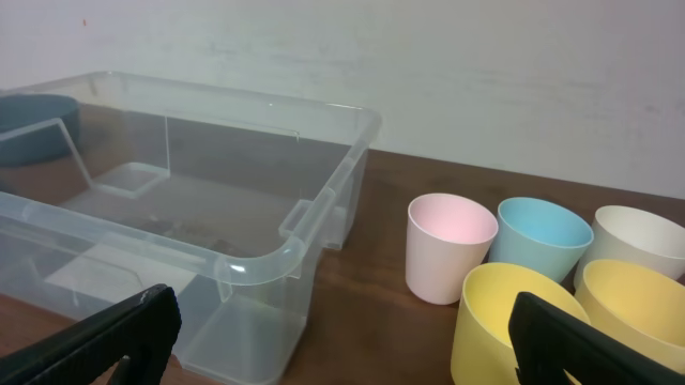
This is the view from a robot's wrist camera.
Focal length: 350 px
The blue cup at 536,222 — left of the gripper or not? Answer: No
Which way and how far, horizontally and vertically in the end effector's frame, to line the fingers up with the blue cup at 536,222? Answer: Right: 0.190 metres, then down: 0.096 metres
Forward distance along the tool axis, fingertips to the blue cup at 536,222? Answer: 0.222 metres
